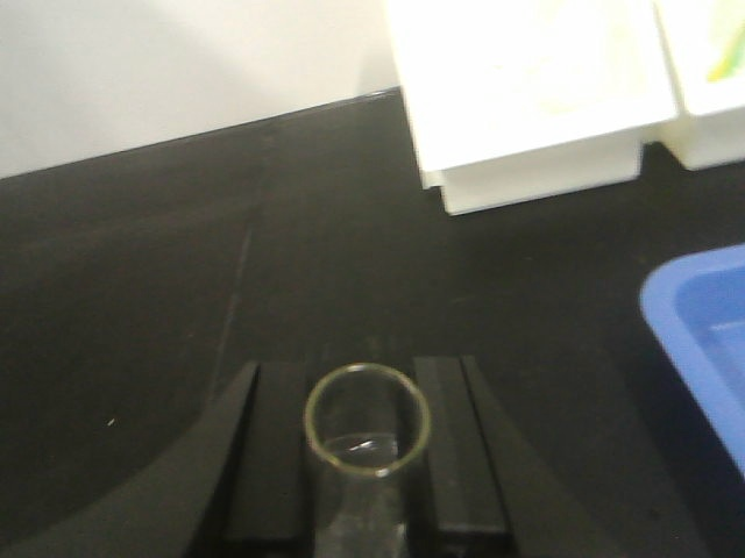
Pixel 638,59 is 0.082 meters above the table.
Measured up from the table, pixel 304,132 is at 0.000 meters.
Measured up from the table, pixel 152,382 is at 0.000 meters.
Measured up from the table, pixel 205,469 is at 0.172 meters.
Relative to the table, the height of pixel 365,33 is 0.063 meters.
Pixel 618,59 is 0.076 meters above the table.
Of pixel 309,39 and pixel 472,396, pixel 472,396 is higher.
